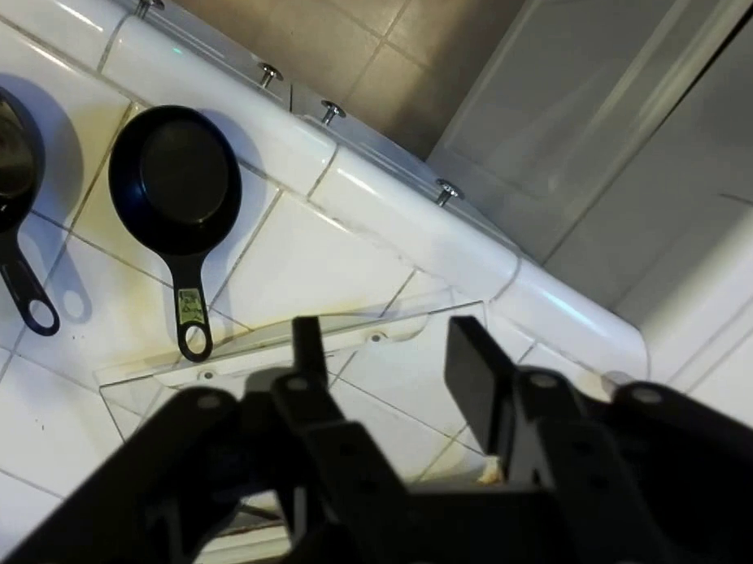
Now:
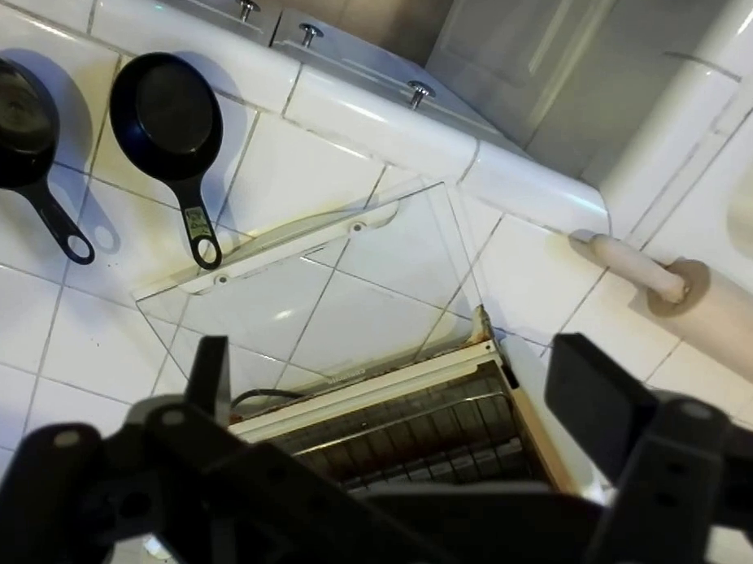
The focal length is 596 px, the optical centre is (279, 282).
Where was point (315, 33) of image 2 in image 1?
[337, 112]
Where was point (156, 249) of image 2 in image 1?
[134, 327]
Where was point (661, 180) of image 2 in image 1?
[709, 330]
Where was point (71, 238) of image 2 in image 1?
[34, 303]
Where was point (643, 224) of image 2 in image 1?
[684, 374]
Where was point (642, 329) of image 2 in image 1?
hidden
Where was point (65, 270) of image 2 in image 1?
[19, 335]
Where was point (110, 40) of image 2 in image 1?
[123, 83]
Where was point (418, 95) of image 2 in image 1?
[445, 195]
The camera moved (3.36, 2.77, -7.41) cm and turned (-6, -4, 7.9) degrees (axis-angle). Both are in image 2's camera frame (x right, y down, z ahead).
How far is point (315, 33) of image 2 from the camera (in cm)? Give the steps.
In image 1: (337, 112)
Lens distortion: small
Without the rotation = (337, 112) rotated by (6, 4, -7.9) degrees = (353, 31)
Parallax in x = 353 - 315 = 38 px
Pixels from centre = 353 - 279 = 74 px
Depth = (focal length * move right - pixels from centre * move ahead) / parallax = (596 * 3.36 - 74 * (-7.41)) / 38 = (2002.56 - (-548.34)) / 38 = 2550.9 / 38 = 67.1 cm
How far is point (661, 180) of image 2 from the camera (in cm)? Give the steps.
In image 1: (709, 330)
Lens distortion: small
Without the rotation = (709, 330) rotated by (6, 4, -7.9) degrees = (775, 203)
Parallax in x = 775 - 661 = 114 px
Pixels from centre = 775 - 279 = 496 px
Depth = (focal length * move right - pixels from centre * move ahead) / parallax = (596 * 3.36 - 496 * (-7.41)) / 114 = (2002.56 - (-3675.36)) / 114 = 5677.92 / 114 = 49.8 cm
